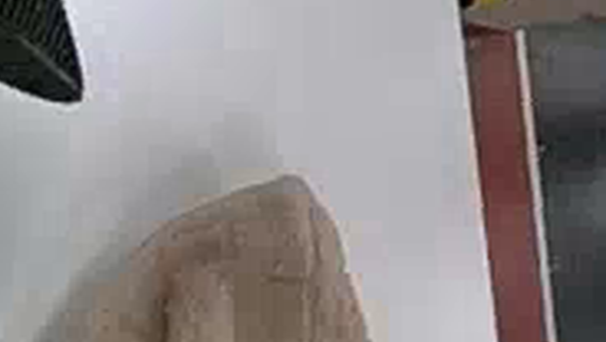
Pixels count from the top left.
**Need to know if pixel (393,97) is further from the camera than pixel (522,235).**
no

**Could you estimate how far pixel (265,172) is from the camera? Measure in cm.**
37.2 centimeters

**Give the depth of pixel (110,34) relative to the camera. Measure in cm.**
31.4 centimeters

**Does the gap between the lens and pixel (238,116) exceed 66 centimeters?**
no

